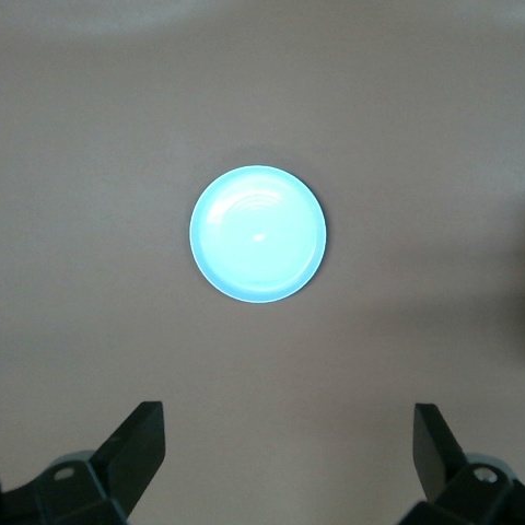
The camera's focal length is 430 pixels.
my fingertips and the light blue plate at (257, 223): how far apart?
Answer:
443 millimetres
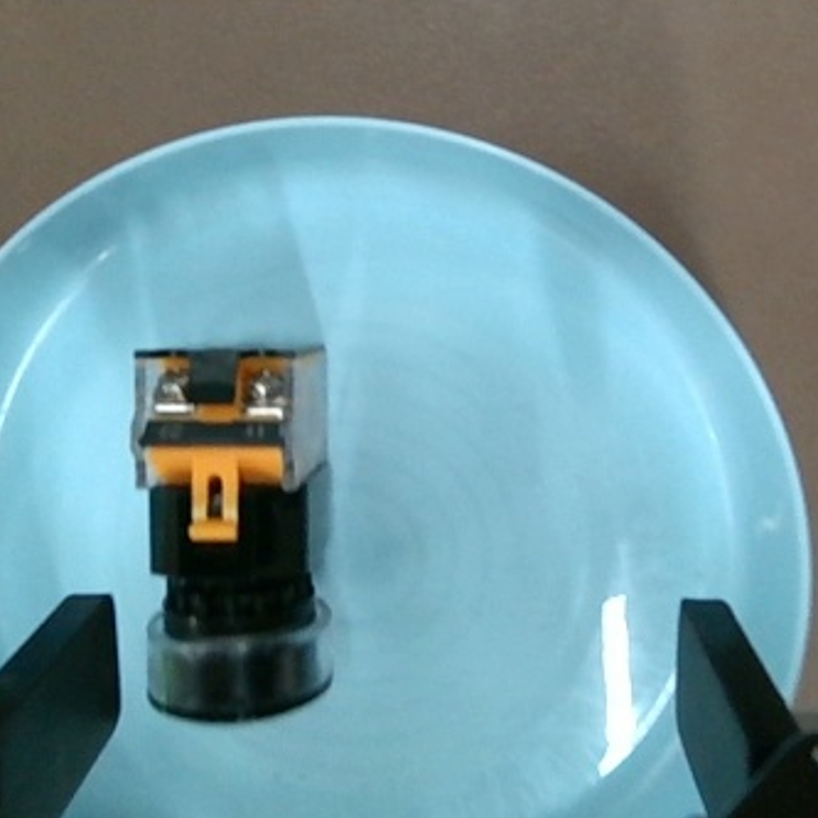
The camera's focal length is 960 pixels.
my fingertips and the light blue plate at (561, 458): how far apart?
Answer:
53 millimetres
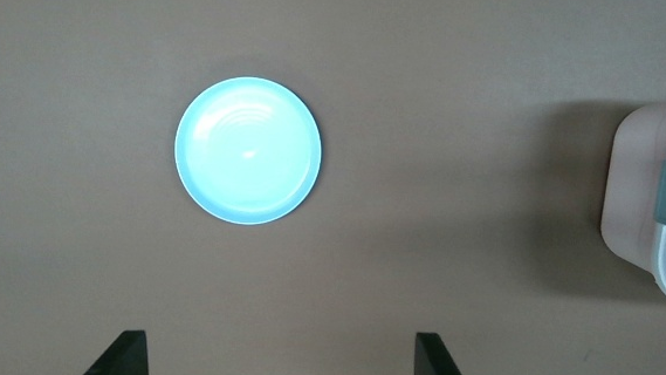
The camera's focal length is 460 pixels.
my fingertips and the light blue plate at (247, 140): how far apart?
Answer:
441 millimetres
